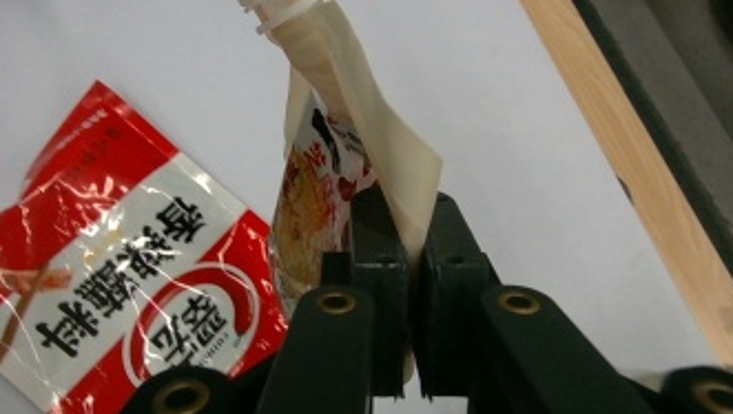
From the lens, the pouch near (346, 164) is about 111 mm away.
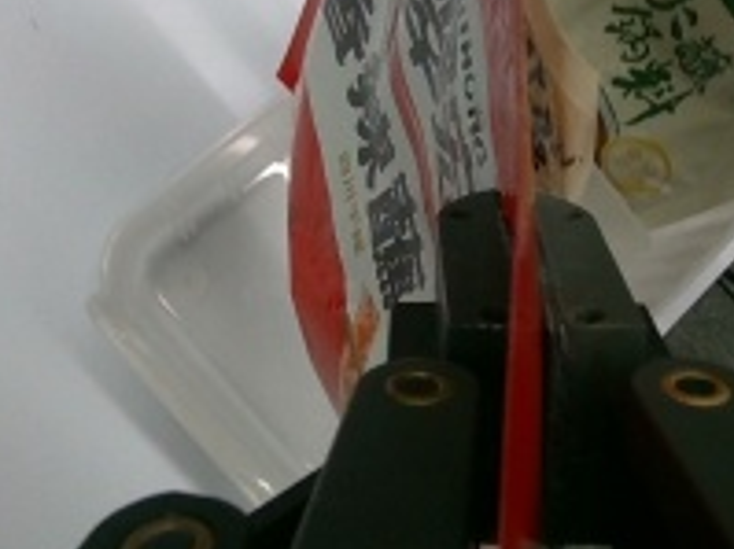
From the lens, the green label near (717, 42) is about 261 mm away.
